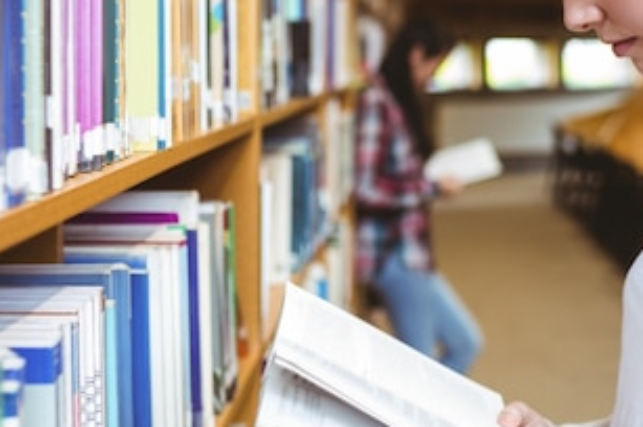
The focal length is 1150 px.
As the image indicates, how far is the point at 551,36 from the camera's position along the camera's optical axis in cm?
1547

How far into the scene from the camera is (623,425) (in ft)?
4.13

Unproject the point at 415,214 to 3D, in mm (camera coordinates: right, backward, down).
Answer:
(349, -4232, 4)

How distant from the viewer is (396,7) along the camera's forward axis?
1200cm

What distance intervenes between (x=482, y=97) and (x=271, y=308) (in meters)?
13.6

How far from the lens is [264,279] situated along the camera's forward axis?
1.96 metres

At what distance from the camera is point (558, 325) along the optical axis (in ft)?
21.6

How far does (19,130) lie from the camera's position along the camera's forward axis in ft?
2.75

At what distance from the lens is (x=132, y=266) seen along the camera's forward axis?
1.24 m

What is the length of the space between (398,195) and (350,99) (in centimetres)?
60

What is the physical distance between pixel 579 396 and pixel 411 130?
5.16ft

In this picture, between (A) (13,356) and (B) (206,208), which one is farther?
(B) (206,208)

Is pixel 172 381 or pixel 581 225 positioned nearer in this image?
pixel 172 381

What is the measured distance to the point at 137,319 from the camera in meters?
1.23

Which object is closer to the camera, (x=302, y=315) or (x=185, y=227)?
(x=302, y=315)

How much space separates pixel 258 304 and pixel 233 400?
0.23 m

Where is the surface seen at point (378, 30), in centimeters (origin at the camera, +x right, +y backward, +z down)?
(35, -708, -113)

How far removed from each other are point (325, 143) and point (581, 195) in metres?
8.57

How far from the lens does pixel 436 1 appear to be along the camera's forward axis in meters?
14.8

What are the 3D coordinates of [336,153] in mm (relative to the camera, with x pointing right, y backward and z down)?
(45, -3505, -182)

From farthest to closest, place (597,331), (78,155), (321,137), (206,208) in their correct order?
(597,331) → (321,137) → (206,208) → (78,155)

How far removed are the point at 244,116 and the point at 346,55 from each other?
250 cm

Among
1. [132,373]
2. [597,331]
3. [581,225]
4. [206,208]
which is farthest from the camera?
[581,225]
